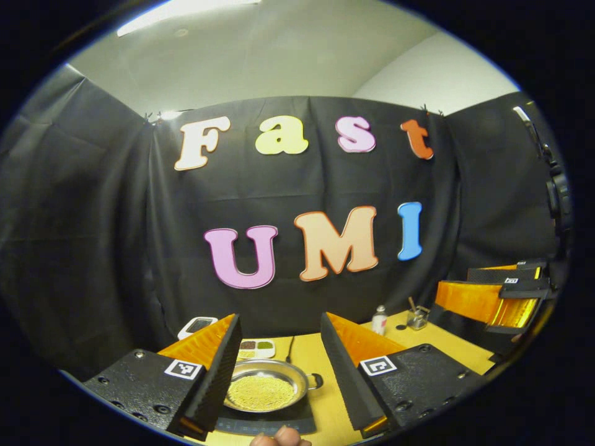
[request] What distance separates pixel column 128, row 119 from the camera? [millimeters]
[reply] 580 mm
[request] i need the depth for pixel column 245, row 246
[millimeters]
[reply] 758 mm
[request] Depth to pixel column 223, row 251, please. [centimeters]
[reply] 74.8 cm
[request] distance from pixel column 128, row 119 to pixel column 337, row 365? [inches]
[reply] 47.5 in
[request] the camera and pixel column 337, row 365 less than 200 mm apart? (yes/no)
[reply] Yes
